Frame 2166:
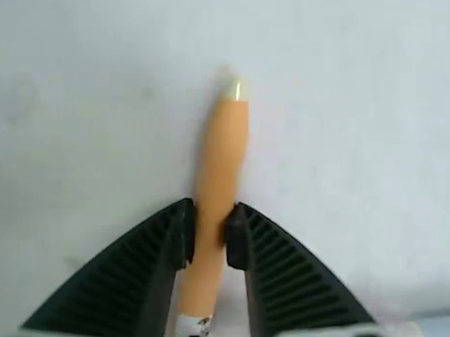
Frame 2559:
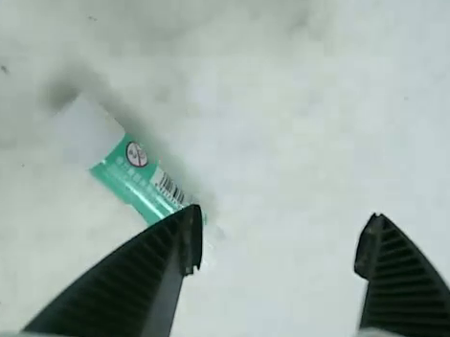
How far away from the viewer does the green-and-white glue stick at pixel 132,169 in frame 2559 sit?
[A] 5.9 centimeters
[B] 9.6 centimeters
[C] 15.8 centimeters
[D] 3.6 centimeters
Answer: [C]
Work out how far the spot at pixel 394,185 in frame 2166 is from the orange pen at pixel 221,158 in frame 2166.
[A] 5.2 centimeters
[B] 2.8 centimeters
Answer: [A]
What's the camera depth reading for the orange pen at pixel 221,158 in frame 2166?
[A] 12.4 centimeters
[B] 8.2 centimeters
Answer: [A]
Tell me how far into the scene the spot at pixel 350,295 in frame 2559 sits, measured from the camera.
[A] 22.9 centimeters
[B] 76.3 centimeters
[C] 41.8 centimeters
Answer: [A]
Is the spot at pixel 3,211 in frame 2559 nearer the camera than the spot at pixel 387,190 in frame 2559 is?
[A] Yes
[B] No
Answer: [A]
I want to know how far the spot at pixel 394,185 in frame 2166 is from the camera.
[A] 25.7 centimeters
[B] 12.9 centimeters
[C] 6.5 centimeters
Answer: [B]
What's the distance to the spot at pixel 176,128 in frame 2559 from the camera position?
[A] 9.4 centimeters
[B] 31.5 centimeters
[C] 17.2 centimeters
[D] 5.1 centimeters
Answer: [C]
